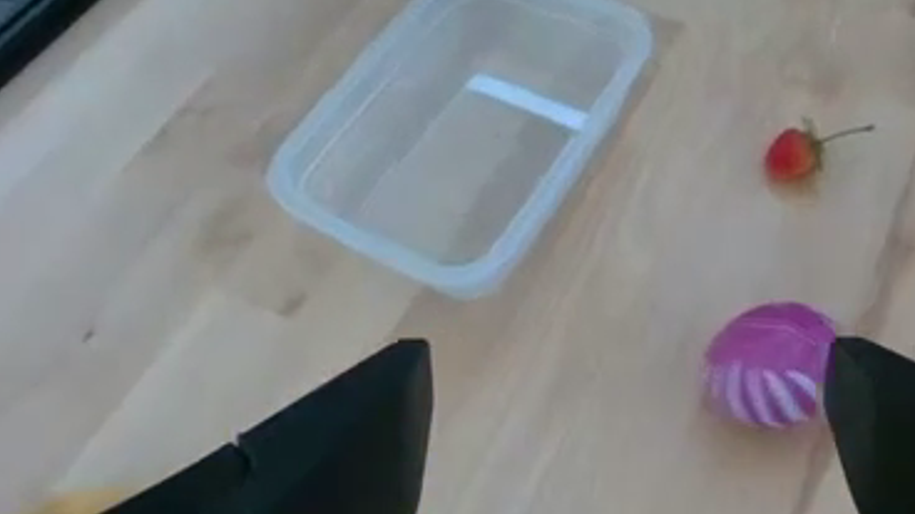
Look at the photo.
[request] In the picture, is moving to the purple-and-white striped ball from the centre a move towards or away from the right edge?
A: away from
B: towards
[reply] B: towards
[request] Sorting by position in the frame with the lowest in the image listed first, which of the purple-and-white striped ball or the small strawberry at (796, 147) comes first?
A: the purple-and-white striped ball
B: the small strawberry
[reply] A: the purple-and-white striped ball
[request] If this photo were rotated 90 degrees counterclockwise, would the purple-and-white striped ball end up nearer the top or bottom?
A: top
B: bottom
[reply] A: top
